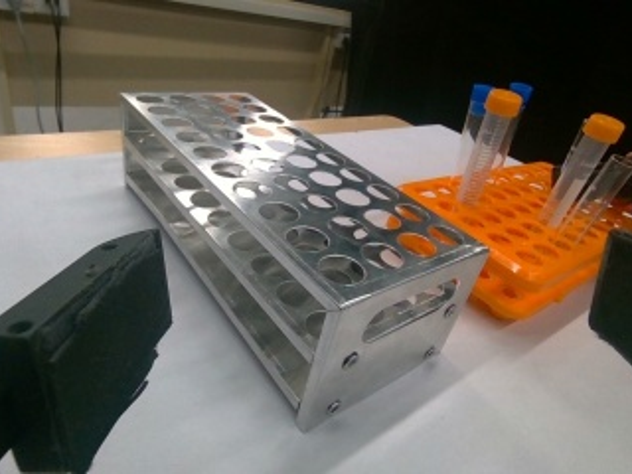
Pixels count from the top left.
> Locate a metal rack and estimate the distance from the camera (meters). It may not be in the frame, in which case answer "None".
[311, 245], 0.178m
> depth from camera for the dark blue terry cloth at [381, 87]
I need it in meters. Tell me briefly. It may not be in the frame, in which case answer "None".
None
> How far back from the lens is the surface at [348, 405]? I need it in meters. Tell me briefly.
I'd estimate 0.201m.
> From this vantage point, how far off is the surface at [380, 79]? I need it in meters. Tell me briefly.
Depth: 1.507m.
